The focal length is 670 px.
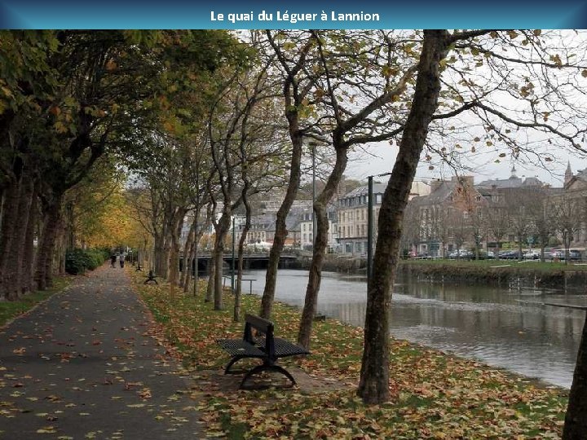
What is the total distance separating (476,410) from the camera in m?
7.82

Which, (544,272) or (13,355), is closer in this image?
(13,355)

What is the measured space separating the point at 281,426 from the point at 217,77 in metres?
11.9

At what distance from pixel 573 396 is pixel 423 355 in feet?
29.7

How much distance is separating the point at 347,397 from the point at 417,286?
41.6 metres

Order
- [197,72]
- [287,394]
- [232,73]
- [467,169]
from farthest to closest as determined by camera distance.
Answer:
[232,73]
[197,72]
[467,169]
[287,394]

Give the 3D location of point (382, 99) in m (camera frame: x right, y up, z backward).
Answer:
(1.46, 1.97, -10.92)

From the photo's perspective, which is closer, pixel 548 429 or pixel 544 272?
pixel 548 429

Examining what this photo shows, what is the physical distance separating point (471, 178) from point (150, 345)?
273 inches

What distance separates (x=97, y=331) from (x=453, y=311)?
15991 mm

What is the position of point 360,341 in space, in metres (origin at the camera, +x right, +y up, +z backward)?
(1.48, -2.68, -14.72)

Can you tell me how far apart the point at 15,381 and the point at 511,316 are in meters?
20.1

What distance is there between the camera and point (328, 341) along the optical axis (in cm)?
1445

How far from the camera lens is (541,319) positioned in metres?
24.3

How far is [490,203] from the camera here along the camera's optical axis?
7112 cm

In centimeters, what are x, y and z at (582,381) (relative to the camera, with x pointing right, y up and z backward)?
(185, -104, -430)

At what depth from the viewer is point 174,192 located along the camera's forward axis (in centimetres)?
2977

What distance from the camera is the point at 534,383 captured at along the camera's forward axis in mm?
11086

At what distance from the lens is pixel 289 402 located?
25.6 feet

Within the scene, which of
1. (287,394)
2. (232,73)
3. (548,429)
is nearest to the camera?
(548,429)

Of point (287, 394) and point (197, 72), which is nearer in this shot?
point (287, 394)

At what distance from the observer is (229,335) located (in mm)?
14594

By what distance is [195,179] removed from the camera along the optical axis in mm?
27391
